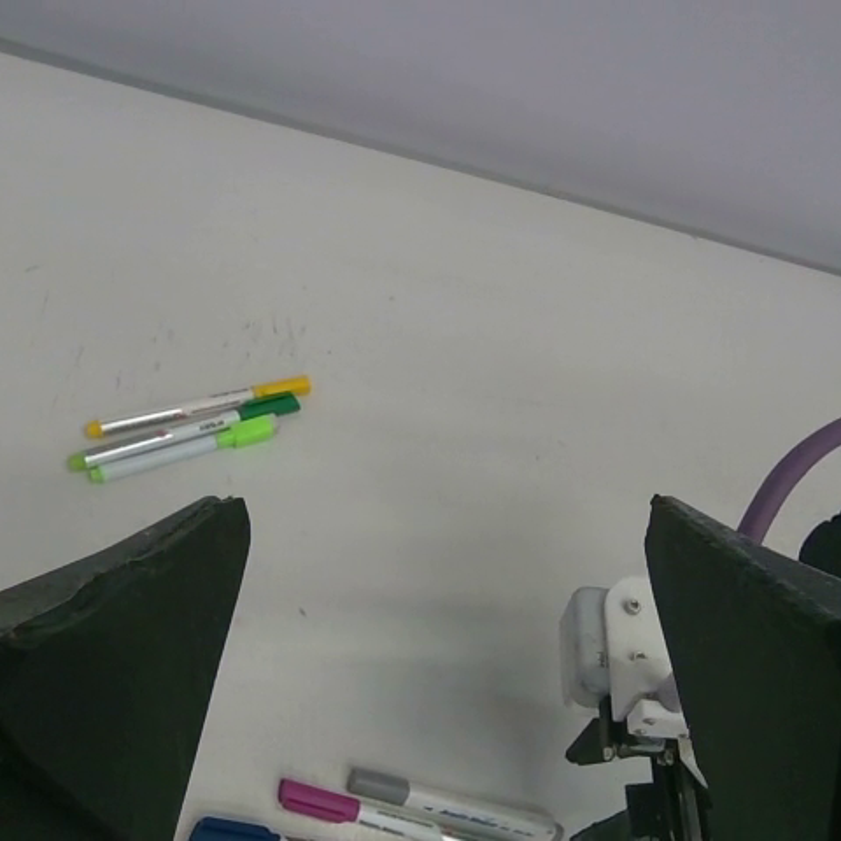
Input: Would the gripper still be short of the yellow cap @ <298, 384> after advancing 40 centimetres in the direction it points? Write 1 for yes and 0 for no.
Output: 0
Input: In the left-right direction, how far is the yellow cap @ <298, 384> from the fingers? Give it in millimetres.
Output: left: 100 millimetres
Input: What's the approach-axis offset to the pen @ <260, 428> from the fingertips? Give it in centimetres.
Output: 19.4 centimetres
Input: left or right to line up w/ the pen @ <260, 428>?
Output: left
